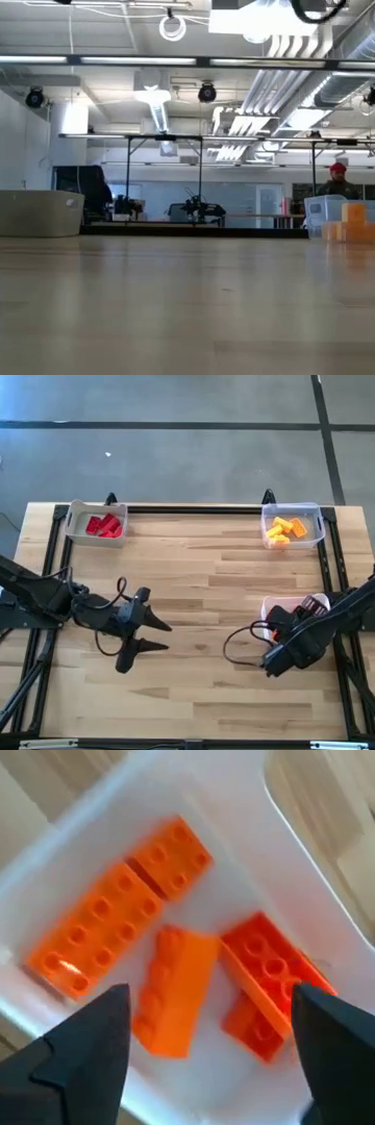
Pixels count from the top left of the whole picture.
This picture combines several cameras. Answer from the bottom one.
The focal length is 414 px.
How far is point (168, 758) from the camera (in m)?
0.221
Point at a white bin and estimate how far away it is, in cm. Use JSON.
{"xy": [283, 867], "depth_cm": 24.1}
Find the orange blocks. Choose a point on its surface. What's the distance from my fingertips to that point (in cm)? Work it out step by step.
Where the fingertips would meet: at (216, 1002), depth ≈ 10.9 cm
Orange blocks: at (99, 922), depth ≈ 19.0 cm
Ahead = object depth - fingertip depth = 19.0 - 10.9 = 8.1 cm
Right of the fingertips ≈ -4.6 cm
Down from the fingertips ≈ -2.3 cm
Total distance = √(ahead² + right² + down²) = √(8.1² + (-4.6)² + (-2.3)²) = 9.6 cm
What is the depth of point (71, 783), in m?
0.202
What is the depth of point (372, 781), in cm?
28.4
